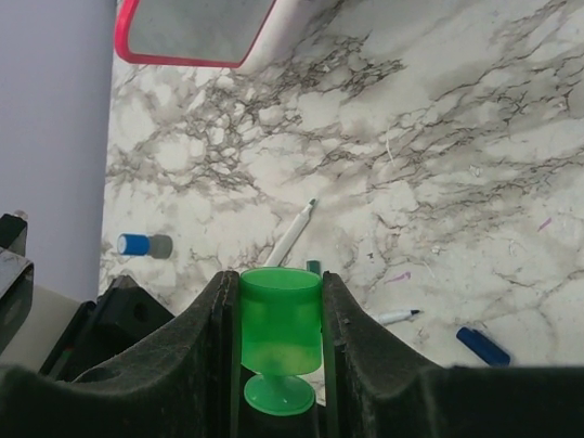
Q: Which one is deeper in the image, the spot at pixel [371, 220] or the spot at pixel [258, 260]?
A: The spot at pixel [258, 260]
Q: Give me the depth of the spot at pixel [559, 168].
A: 32.1 centimeters
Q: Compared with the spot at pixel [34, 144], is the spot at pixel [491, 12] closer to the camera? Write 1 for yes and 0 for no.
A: 1
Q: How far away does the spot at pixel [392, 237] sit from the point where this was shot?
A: 40.4 centimeters
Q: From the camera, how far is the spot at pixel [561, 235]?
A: 31.6 centimeters
